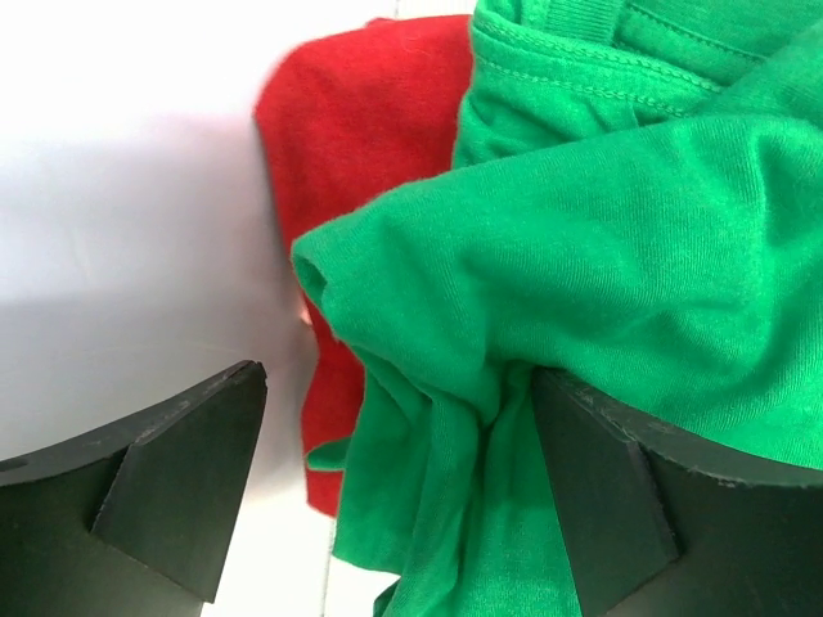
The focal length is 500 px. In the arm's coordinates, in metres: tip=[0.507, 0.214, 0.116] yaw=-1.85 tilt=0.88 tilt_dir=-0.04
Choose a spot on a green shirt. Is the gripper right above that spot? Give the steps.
Green shirt: at (617, 257)
Where the gripper would land: (395, 370)
Gap right in the picture ≈ 0.060 m
Gap up in the picture ≈ 0.031 m
Picture right, in the arm's axes = (cos(yaw), sin(yaw)) = (cos(-1.85), sin(-1.85)) = (-0.276, -0.961)
Picture up, in the arm's axes = (-sin(yaw), cos(yaw)) = (0.961, -0.276)
Move = gap right · picture right + gap up · picture up = 0.060 · (-0.276, -0.961) + 0.031 · (0.961, -0.276) = (0.013, -0.066) m
New position = tip + move = (0.507, 0.214) + (0.013, -0.066) = (0.520, 0.148) m
Length of the move = √(0.013² + (-0.066)²) = 0.067 m
Lined up (within 0.02 m)? 0.067 ≥ 0.02, so no
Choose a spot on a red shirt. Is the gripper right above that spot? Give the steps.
Red shirt: at (347, 129)
Where the gripper would land: (395, 370)
Gap right in the picture ≈ -0.023 m
Gap up in the picture ≈ 0.079 m
Picture right, in the arm's axes = (cos(yaw), sin(yaw)) = (cos(-1.85), sin(-1.85)) = (-0.276, -0.961)
Picture up, in the arm's axes = (-sin(yaw), cos(yaw)) = (0.961, -0.276)
Move = gap right · picture right + gap up · picture up = -0.023 · (-0.276, -0.961) + 0.079 · (0.961, -0.276) = (0.082, 0.000) m
New position = tip + move = (0.507, 0.214) + (0.082, 0.000) = (0.589, 0.214) m
Length of the move = √(0.082² + 0.000²) = 0.082 m
Lined up (within 0.02 m)? 0.082 ≥ 0.02, so no
